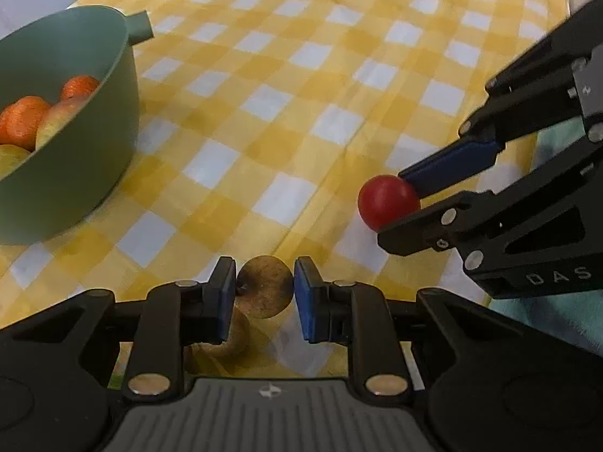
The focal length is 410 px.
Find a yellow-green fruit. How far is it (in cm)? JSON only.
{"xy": [4, 157], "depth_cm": 21.4}
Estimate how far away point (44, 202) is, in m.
0.193
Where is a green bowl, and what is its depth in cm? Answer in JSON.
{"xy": [64, 179], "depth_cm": 19.5}
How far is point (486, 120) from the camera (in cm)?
15.6
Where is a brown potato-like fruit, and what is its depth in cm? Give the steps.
Location: (266, 284)
Edge pixels: (263, 318), (265, 255)
Span in the image = √((265 − 263)² + (318 − 255)²) = 63 px
Physical span ≈ 2.5 cm
Depth = focal length × physical span ÷ span in the image = 410 × 2.5 ÷ 63 = 16.3 cm
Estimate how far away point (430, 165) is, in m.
0.177
